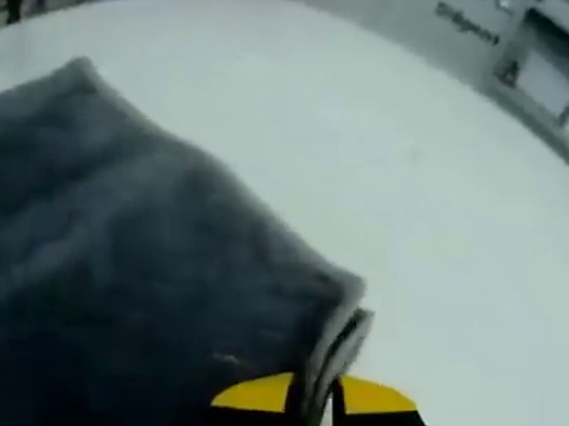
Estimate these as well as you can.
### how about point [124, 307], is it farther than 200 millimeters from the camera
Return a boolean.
false

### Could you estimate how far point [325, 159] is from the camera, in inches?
9.8 inches

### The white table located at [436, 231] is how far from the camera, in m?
0.225 meters

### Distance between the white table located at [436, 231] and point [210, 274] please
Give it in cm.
16.9 centimeters

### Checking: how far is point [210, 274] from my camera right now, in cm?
14.5 centimeters

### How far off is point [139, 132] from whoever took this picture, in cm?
21.4 centimeters

